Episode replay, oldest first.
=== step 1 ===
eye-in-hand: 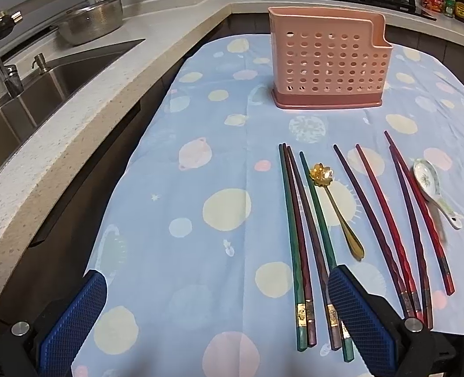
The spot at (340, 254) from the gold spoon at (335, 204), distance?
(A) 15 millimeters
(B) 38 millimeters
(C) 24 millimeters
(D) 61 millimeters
D

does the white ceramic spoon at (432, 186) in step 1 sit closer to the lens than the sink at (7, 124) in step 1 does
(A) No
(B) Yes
B

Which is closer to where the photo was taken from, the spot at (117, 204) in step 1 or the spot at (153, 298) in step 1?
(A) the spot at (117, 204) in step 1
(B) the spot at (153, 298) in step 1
B

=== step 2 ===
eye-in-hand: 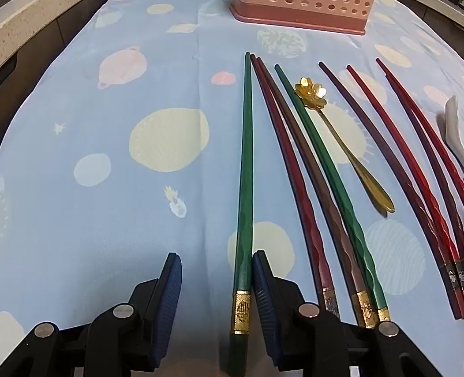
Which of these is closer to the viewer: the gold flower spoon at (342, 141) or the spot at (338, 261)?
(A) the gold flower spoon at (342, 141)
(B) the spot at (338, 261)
B

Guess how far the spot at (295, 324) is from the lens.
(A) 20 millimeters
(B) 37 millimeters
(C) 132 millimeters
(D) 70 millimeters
D

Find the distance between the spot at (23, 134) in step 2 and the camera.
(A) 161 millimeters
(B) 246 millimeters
A

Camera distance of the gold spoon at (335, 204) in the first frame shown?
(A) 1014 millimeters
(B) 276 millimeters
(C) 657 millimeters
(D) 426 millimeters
B

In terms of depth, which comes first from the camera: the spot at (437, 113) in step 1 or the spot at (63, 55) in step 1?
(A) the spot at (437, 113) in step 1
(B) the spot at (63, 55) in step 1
A

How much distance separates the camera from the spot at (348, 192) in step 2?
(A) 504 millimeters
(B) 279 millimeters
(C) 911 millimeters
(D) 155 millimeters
D

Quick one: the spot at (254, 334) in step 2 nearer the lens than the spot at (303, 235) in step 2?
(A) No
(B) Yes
B

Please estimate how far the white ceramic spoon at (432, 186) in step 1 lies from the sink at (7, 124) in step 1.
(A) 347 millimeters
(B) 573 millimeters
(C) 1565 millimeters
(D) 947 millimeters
D

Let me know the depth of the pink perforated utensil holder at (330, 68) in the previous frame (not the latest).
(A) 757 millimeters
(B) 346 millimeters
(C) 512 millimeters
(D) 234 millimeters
B

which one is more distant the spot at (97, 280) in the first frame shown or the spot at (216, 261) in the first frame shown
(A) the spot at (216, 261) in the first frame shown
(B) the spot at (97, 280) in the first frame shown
A

